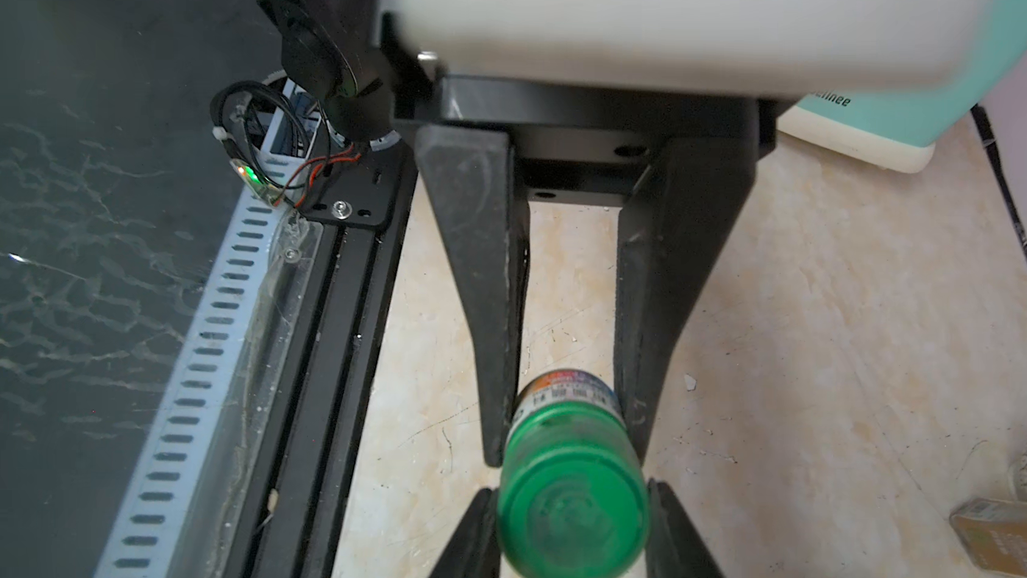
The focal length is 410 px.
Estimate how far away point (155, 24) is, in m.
0.387
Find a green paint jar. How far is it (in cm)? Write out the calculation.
Position in the image: (573, 493)
Endpoints: (500, 481), (643, 481)
Apparent size = 643 - 500 = 143 px
Actual size ~ 3.0 cm
Distance = focal length * actual size / apparent size = 410 * 3.0 / 143 = 8.6 cm
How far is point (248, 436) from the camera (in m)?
0.287
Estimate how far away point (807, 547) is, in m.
0.329
